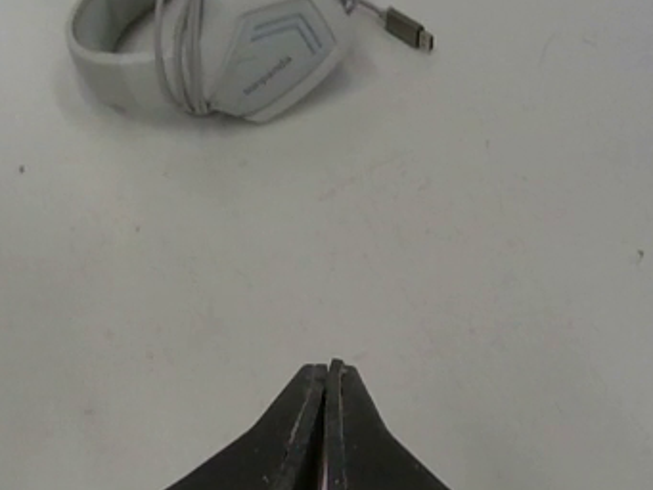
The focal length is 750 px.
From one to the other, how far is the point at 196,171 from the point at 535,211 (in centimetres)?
22.4

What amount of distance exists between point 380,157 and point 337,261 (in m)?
0.088

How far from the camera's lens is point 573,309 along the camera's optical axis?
422 mm

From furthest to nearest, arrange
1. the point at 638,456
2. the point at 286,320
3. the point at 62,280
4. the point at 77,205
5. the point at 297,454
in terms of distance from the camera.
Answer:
the point at 77,205, the point at 62,280, the point at 286,320, the point at 638,456, the point at 297,454

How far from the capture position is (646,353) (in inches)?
15.78

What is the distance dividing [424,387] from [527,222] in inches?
5.15

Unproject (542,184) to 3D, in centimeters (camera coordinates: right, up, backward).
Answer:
(13.9, 3.8, -47.9)

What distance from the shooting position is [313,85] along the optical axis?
20.36 inches

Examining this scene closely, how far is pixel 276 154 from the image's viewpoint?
1.690 feet

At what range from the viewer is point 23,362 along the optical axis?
1.420 ft

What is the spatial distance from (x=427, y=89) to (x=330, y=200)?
12.0cm

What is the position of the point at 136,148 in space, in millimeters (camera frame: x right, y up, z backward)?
(-130, 66, -529)

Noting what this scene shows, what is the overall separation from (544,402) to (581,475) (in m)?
0.042

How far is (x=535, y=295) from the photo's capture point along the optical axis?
430 mm

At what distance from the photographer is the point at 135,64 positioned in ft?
1.587

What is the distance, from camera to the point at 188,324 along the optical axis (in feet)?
1.441

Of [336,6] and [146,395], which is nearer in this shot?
[146,395]

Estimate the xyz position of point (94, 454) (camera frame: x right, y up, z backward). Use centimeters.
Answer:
(-12.2, -11.1, -39.5)

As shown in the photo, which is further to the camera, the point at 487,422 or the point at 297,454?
the point at 487,422

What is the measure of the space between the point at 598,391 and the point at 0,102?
464 millimetres

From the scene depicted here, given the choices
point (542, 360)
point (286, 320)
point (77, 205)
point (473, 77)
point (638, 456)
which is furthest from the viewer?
point (473, 77)

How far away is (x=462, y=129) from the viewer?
1.687ft

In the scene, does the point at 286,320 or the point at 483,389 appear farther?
the point at 286,320
